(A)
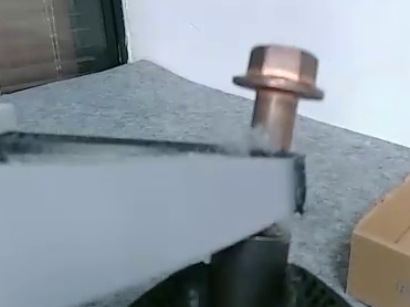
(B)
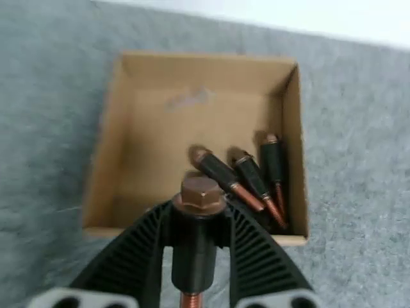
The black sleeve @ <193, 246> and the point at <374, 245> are 196 mm apart.
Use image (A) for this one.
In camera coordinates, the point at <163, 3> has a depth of 696 mm.
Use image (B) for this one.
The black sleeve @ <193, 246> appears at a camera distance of 112 mm.
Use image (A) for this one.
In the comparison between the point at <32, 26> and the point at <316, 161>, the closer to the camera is the point at <316, 161>.
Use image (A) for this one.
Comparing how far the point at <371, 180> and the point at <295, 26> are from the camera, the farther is the point at <295, 26>.
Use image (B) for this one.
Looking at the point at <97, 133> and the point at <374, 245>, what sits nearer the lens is the point at <374, 245>.
